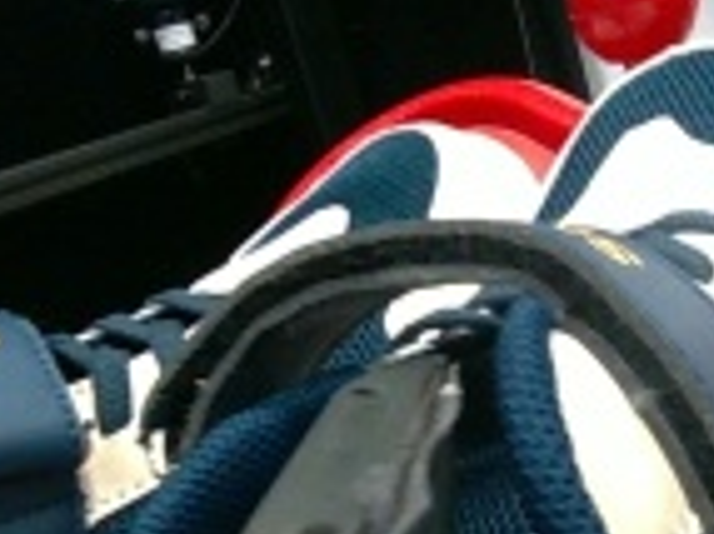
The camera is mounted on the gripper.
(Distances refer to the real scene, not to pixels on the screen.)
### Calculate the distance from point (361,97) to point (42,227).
Between point (361,97) and point (42,227), the distance is 0.47 meters.

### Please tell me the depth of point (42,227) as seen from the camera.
Point (42,227) lies at roughly 1.25 meters from the camera.

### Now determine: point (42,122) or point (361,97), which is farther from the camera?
Looking at point (42,122) and point (361,97), the one further back is point (361,97).

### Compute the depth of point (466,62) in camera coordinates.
Looking through the camera, point (466,62) is about 1.43 meters away.

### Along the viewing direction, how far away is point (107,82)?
The camera is separated from point (107,82) by 1.33 meters.

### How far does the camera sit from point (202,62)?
The camera sees point (202,62) at a depth of 1.39 meters.

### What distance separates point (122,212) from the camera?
Point (122,212) sits 1.31 meters from the camera.

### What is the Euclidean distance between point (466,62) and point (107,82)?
The direct distance between point (466,62) and point (107,82) works out to 0.43 meters.

